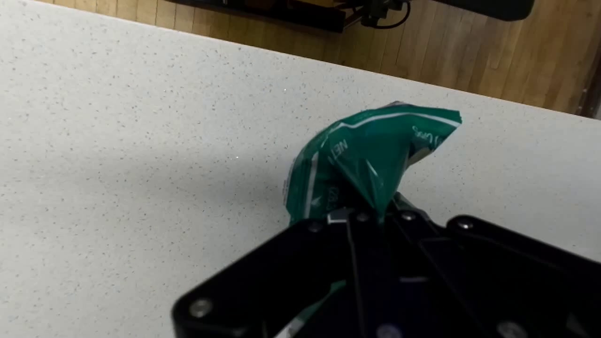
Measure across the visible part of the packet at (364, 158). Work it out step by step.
True size ≈ 4.0 cm
Endpoints: (327, 127), (398, 186)
Apparent size = √((398 − 327)² + (186 − 127)²) = 92 px
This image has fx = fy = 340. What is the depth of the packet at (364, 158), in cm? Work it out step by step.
Depth = focal length × true size / apparent size = 340 × 4.0 / 92 = 14.8 cm
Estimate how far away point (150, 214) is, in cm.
41.8
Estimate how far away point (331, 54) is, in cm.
128.9
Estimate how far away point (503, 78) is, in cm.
149.4
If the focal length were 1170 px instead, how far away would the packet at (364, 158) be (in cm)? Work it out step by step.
Depth = focal length × true size / apparent size = 1170 × 4.0 / 92 = 50.9 cm
